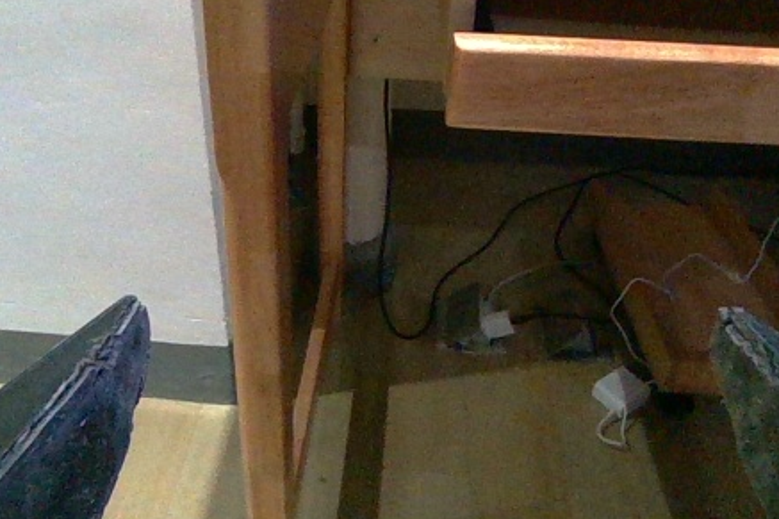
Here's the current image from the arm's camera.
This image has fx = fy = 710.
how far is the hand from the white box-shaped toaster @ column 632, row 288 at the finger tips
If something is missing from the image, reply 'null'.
null
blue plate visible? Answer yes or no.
no
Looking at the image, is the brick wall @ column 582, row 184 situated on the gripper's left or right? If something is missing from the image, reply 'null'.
null
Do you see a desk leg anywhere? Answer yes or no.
yes
